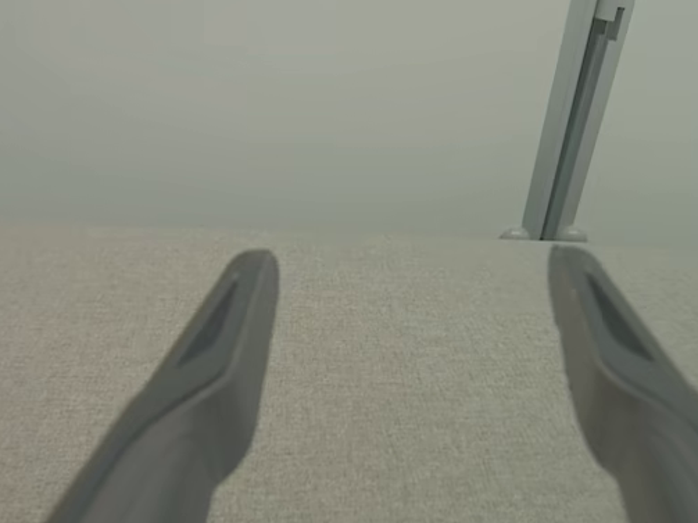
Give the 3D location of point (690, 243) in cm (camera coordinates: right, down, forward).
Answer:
(42.9, -2.1, 81.2)

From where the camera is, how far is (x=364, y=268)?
0.42m

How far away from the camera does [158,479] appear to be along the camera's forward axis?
6.8 centimetres

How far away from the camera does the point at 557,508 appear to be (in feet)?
0.82

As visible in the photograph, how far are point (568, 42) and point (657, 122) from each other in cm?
15.2

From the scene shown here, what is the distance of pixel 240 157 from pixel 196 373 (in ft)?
2.12

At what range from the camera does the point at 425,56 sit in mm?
670

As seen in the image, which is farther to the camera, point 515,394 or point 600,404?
point 515,394

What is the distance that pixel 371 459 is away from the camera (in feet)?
0.88

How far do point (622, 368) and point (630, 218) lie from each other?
30.80 inches

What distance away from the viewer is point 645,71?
2.304 ft

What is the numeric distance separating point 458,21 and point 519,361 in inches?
17.18

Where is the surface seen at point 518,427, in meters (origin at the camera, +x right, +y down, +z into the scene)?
(0.072, 0.071, 0.287)

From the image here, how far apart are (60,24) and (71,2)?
0.02 metres

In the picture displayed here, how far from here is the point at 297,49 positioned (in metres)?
0.66

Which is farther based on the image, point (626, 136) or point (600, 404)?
point (626, 136)

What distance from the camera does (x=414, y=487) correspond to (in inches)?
10.11

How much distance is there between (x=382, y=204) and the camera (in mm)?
747

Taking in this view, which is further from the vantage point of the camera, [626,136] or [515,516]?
[626,136]

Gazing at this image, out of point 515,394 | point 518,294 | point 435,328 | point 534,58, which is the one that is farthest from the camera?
point 534,58

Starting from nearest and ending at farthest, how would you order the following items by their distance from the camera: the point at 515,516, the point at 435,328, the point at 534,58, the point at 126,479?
the point at 126,479 → the point at 515,516 → the point at 435,328 → the point at 534,58

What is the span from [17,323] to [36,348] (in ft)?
0.09

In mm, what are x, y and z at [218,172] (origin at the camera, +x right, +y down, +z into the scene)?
(-133, -92, 714)
